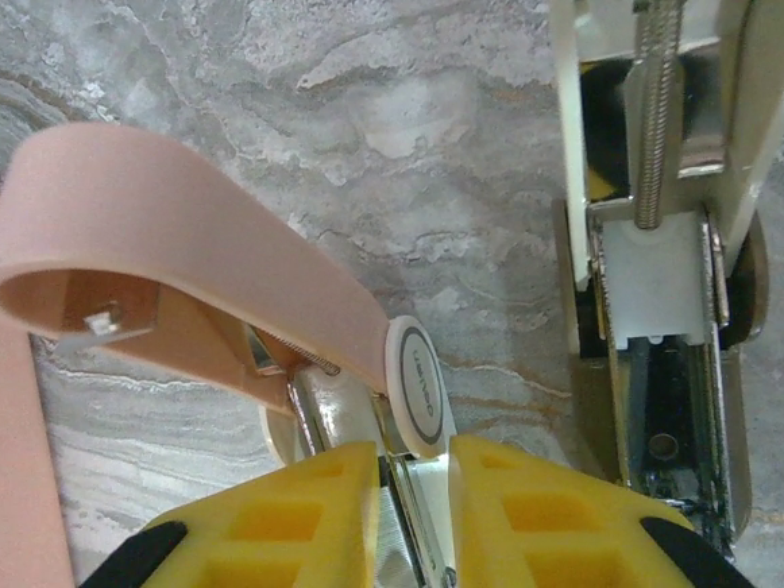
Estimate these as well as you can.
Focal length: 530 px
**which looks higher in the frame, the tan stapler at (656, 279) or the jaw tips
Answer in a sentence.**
In the frame, the tan stapler at (656, 279) appears higher than the jaw tips.

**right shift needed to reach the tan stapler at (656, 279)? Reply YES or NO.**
YES

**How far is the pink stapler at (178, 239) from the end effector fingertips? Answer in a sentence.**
The pink stapler at (178, 239) is located 63 mm from the end effector's fingertips.

